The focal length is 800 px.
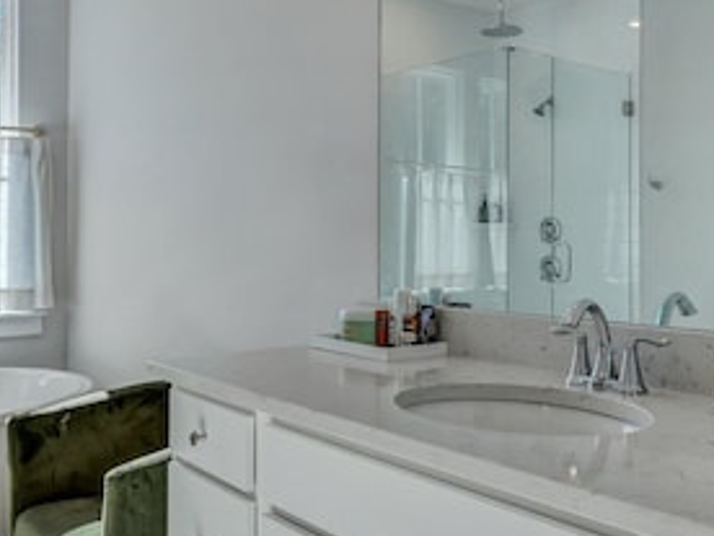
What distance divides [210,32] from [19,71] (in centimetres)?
151

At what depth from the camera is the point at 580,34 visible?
159cm

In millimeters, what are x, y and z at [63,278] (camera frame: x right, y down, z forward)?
(-1417, 45, 3912)

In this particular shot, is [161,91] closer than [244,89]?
No

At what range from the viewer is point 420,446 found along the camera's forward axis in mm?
1024

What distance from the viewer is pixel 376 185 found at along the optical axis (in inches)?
80.6

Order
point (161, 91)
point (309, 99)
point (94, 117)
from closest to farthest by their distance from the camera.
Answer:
point (309, 99) < point (161, 91) < point (94, 117)

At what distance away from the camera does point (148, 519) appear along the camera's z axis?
171cm

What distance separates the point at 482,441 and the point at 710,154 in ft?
2.28

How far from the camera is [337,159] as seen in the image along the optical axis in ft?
7.13

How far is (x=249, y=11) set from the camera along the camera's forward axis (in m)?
2.51

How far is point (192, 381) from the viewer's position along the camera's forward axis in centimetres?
159

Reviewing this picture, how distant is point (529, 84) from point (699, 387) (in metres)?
0.72

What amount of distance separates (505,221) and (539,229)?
11 cm

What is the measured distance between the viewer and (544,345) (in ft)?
5.42

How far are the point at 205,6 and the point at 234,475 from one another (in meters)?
1.84

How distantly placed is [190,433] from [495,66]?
1027 millimetres

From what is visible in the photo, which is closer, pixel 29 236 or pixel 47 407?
pixel 47 407

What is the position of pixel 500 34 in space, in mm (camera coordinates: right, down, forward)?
(321, -521, 1767)

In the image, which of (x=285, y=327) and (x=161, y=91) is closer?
(x=285, y=327)

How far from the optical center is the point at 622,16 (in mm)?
1507

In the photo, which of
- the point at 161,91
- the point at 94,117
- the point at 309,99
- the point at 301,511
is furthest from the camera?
the point at 94,117

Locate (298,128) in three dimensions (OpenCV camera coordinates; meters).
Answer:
(-0.17, -0.41, 2.32)
